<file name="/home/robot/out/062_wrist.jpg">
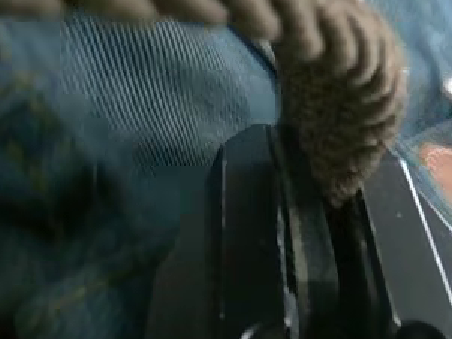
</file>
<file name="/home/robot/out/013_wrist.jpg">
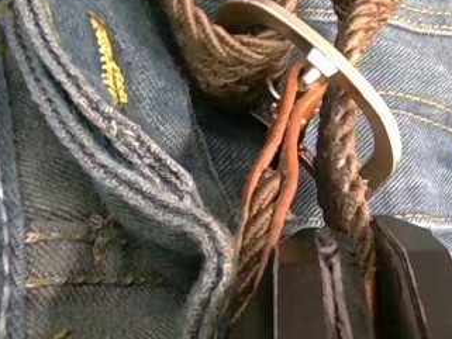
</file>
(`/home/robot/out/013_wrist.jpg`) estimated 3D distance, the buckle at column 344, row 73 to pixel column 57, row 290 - 6.2 centimeters.
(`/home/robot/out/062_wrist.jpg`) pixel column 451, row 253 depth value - 6.5 centimeters.
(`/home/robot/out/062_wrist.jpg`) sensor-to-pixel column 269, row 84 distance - 12.3 centimeters.
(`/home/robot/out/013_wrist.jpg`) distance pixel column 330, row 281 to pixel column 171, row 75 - 6.0 centimeters.
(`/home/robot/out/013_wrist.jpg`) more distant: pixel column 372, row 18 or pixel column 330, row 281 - Pixel column 372, row 18.
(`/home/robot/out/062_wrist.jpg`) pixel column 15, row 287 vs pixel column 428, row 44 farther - Pixel column 428, row 44.
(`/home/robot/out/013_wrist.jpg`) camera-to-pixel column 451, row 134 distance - 17.1 centimeters.
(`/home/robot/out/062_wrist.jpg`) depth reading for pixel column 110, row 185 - 9.0 centimeters.
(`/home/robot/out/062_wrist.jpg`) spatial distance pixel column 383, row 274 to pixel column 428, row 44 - 17.6 centimeters.
